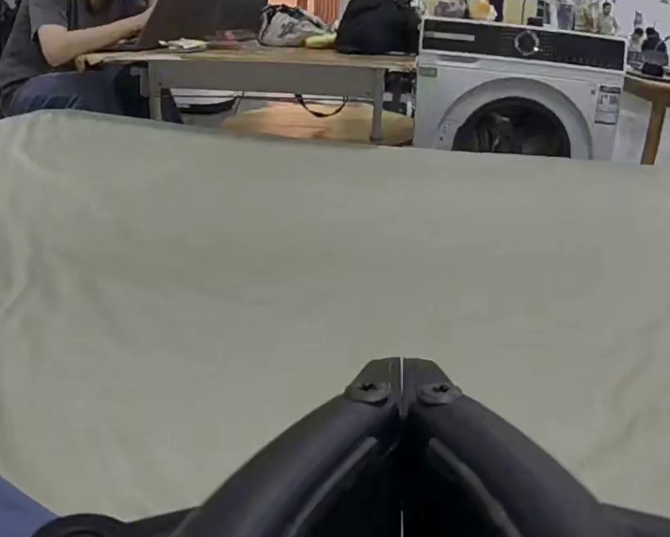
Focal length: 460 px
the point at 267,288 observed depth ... 45 centimetres
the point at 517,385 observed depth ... 33 centimetres
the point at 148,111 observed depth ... 145 centimetres
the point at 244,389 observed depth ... 33 centimetres
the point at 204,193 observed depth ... 66 centimetres
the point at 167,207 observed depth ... 61 centimetres
